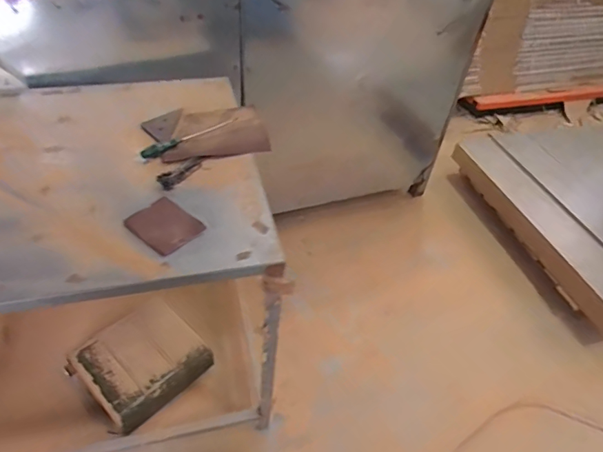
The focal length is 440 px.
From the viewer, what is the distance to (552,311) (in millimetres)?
1960

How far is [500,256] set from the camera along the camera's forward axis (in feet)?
7.168

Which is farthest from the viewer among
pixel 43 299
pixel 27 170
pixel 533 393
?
pixel 533 393

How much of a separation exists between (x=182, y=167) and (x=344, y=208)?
4.174 ft

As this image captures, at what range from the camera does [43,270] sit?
2.705 feet

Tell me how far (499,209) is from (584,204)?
39.9cm

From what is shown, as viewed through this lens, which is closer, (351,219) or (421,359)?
(421,359)

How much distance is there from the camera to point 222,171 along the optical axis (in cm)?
105.8

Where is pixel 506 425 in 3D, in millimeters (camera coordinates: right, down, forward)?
(725, 709, 1618)

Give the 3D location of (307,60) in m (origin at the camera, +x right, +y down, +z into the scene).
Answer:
(0.021, -0.614, 1.642)

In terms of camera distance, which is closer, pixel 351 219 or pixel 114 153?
pixel 114 153

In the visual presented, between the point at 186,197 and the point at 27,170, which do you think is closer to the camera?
the point at 186,197

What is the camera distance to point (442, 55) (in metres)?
1.790

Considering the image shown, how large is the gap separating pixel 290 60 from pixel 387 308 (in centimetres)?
111.3

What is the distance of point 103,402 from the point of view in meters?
1.411

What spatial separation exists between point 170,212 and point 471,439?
132.9cm

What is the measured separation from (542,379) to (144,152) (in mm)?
1654

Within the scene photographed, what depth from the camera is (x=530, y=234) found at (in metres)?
2.247

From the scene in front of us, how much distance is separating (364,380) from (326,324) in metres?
0.262

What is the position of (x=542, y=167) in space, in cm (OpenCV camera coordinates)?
(131.1, -31.8, 249.5)

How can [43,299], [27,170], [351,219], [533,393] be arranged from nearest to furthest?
1. [43,299]
2. [27,170]
3. [533,393]
4. [351,219]

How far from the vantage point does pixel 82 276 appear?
2.663ft

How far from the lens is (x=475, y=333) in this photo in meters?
1.896
